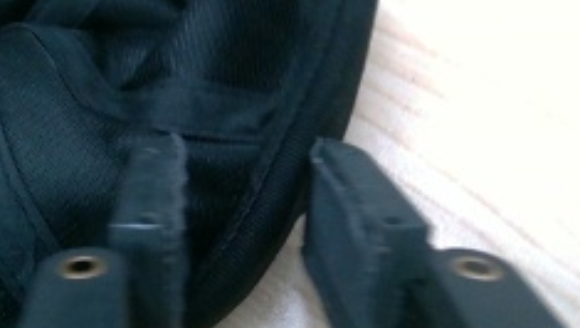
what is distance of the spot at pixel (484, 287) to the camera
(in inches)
About 3 in
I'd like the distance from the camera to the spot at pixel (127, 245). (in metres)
About 0.07 m
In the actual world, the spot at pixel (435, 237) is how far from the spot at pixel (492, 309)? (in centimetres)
About 6 cm
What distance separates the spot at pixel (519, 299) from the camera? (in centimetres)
About 7 cm
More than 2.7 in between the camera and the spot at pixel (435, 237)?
Yes
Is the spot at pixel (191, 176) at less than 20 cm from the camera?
Yes
